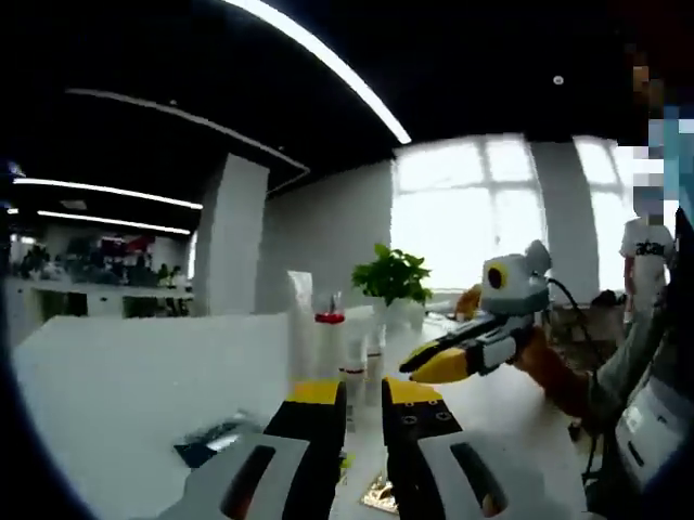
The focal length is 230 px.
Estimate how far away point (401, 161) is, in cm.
272.1
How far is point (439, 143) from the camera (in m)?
2.461
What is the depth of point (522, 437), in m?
0.167
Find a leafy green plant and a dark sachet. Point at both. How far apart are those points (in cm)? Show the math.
Leafy green plant: at (393, 275), depth ≈ 99.4 cm
Dark sachet: at (217, 440), depth ≈ 16.0 cm
Gap across the image ≈ 34.0 cm
Depth gap = 99.4 - 16.0 = 83.4 cm
Distance = sqrt(gap across the image^2 + depth gap^2) = sqrt(34.0^2 + 83.4^2) = 90.1 cm
